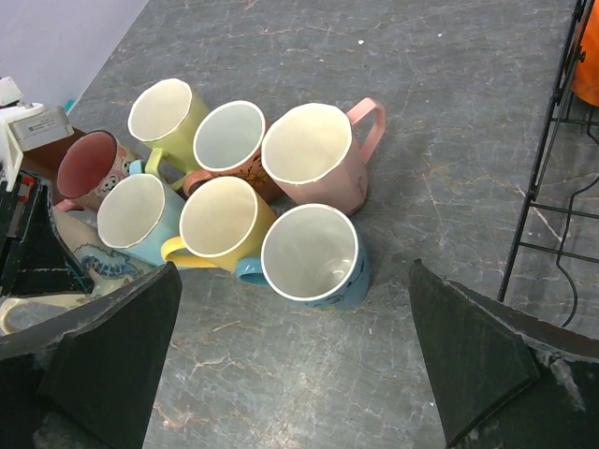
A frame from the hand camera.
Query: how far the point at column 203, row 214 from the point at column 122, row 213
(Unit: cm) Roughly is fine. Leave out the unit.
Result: 10
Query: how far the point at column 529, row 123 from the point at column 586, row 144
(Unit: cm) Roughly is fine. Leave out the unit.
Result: 5
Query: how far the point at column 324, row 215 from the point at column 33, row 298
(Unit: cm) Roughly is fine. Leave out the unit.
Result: 27
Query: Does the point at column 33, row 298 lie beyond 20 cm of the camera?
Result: yes
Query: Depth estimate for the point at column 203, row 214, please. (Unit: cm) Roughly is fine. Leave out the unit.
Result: 39
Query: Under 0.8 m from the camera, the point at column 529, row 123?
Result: yes
